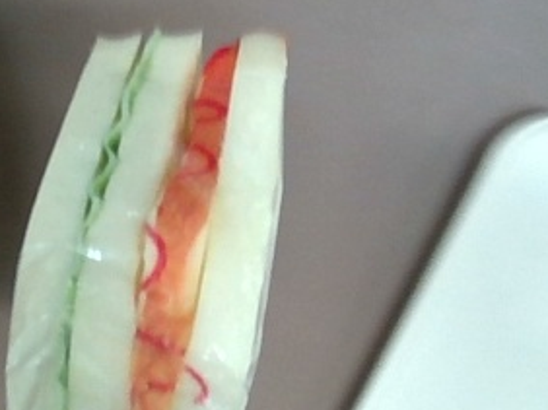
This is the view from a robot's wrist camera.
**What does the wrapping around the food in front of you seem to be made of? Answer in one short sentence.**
It seems to be made of clear plastic film.

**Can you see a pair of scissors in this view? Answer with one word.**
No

**Distance between the spot at (463, 195) and the sandwich near (154, 313) please**
Roughly 26.1 centimeters.

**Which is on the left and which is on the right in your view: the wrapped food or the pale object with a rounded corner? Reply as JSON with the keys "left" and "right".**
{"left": "wrapped food", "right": "pale object with a rounded corner"}

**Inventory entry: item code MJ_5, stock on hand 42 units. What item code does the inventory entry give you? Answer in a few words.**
Item code MJ_5

